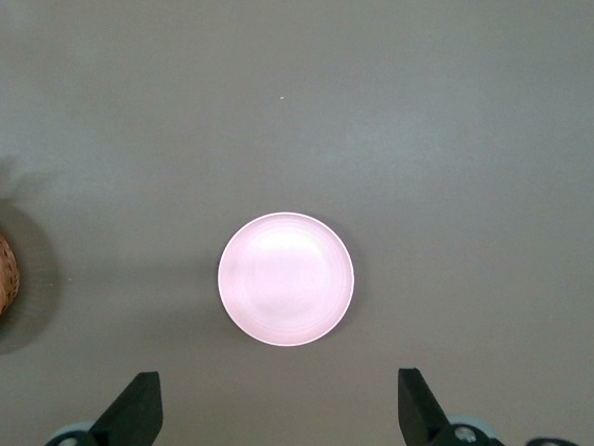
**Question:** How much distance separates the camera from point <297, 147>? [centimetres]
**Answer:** Roughly 58.8 centimetres

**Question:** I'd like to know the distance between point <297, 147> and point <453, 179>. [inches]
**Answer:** Roughly 9.1 inches

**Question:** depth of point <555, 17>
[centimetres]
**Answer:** Roughly 55.5 centimetres

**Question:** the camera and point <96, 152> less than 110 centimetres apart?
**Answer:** Yes

